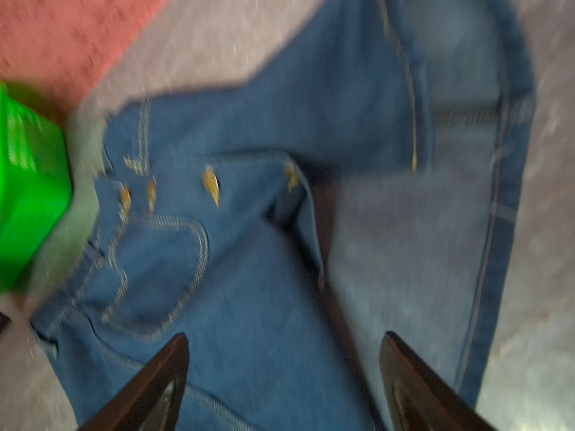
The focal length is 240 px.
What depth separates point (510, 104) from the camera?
0.492 ft

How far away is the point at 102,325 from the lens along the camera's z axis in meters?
0.273

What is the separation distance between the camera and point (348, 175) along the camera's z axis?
0.615 ft

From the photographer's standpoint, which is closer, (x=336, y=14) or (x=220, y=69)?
(x=336, y=14)

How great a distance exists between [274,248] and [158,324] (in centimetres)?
13.6

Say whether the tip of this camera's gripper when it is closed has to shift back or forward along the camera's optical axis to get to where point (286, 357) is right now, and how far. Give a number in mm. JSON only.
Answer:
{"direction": "forward", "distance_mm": 72}

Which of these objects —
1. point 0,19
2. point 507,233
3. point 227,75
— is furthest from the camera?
point 0,19

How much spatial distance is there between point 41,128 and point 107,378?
1.391ft

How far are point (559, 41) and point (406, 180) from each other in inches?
4.24

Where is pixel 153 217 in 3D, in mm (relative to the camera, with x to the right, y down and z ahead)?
(-127, 2, 225)

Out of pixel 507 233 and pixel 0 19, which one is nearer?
pixel 507 233

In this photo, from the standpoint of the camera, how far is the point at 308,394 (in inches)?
6.31

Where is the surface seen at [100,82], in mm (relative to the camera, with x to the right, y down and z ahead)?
(-335, -223, 418)

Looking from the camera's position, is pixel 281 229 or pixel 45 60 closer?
pixel 281 229

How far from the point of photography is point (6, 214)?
0.336m

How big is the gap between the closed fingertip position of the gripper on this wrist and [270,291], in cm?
7.8

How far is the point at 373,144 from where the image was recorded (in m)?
0.171

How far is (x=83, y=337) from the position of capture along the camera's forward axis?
281mm

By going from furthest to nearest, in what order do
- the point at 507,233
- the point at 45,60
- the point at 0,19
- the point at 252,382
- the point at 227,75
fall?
1. the point at 45,60
2. the point at 0,19
3. the point at 227,75
4. the point at 252,382
5. the point at 507,233

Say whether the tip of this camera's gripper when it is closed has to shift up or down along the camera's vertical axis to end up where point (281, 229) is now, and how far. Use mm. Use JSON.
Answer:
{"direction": "up", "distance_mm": 38}

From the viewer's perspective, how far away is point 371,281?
17.4 centimetres

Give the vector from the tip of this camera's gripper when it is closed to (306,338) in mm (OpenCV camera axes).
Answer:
(16, 27, 66)

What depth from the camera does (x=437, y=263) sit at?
0.157 meters

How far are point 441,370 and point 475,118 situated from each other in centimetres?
14.8

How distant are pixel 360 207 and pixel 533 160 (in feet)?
0.322

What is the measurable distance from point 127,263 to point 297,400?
21.4cm

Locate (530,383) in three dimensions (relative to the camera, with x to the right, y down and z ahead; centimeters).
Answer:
(12.6, 8.2, 13.2)
